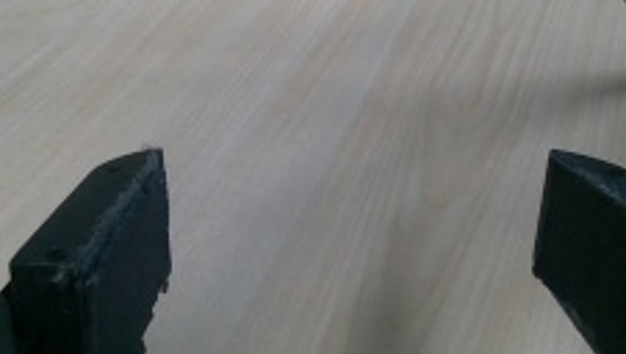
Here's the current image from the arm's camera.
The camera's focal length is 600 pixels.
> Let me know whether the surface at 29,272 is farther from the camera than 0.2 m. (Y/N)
N
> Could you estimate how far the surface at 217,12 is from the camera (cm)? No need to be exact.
It's about 25 cm away.
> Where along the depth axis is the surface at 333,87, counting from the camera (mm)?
Estimated at 226 mm.
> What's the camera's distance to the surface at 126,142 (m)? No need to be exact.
The camera is 0.20 m from the surface at 126,142.
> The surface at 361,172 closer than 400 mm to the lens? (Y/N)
Y
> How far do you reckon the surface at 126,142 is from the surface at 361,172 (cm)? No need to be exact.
I get 8 cm.
